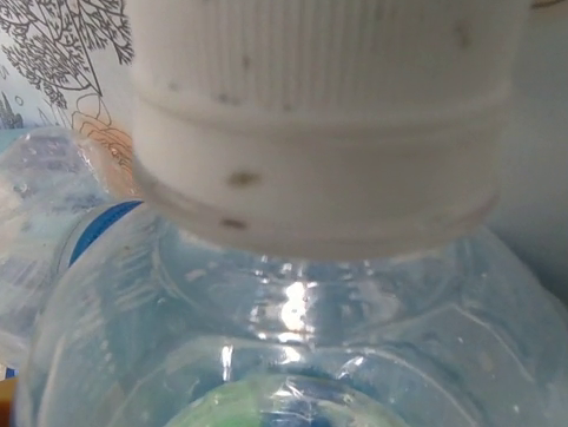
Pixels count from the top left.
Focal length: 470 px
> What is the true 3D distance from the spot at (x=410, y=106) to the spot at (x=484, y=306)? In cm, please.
3.1
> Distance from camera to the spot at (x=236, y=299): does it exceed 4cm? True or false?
true
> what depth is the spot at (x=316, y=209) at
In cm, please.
6.0
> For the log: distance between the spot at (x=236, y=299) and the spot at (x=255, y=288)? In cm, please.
0.3
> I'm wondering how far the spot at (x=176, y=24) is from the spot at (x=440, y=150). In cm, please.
3.5
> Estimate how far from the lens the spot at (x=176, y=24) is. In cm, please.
5.5
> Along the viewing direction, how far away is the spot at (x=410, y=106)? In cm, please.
5.2
